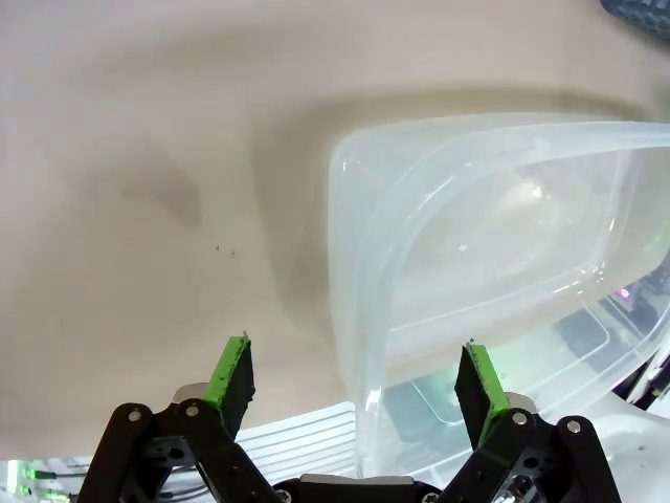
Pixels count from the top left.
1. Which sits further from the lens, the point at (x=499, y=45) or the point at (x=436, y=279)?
The point at (x=436, y=279)
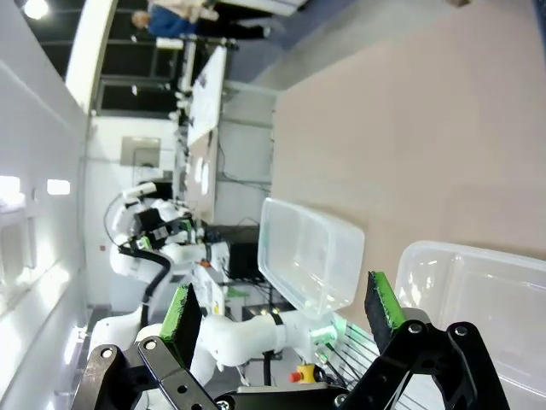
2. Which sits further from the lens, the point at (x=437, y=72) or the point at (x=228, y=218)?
The point at (x=228, y=218)
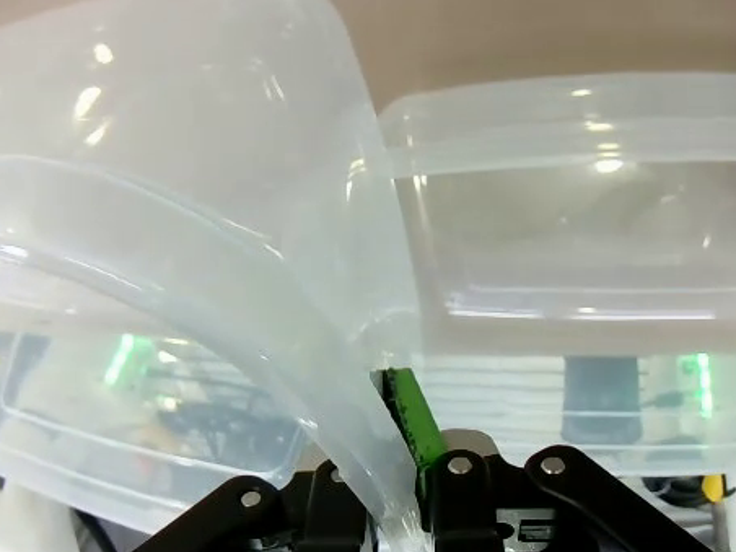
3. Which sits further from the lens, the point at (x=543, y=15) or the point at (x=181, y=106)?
The point at (x=181, y=106)
